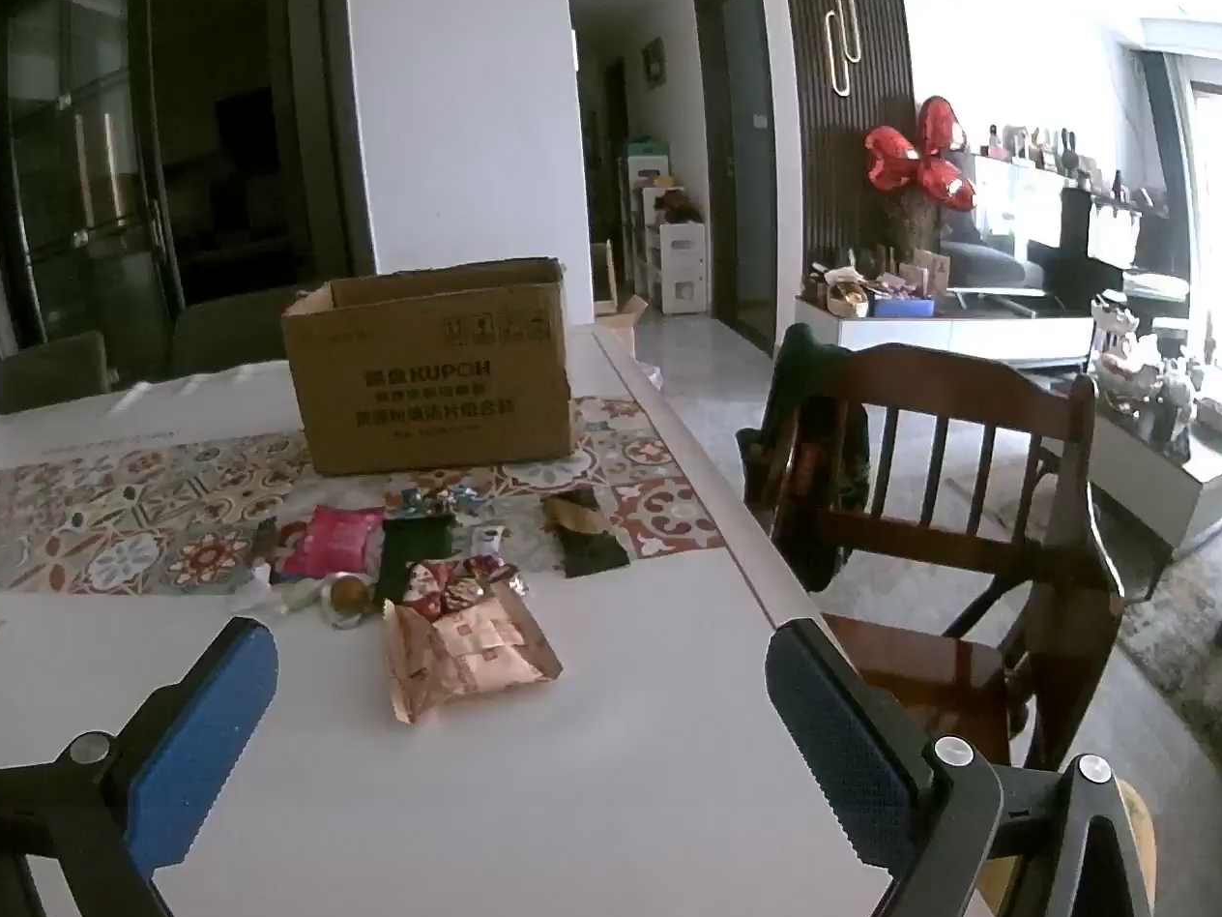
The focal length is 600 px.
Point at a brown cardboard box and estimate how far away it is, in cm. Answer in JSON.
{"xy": [414, 369], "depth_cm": 46.9}
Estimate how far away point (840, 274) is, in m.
2.143
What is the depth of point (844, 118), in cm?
208.0
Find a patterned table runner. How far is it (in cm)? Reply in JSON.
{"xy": [113, 517], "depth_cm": 48.1}
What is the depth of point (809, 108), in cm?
207.9
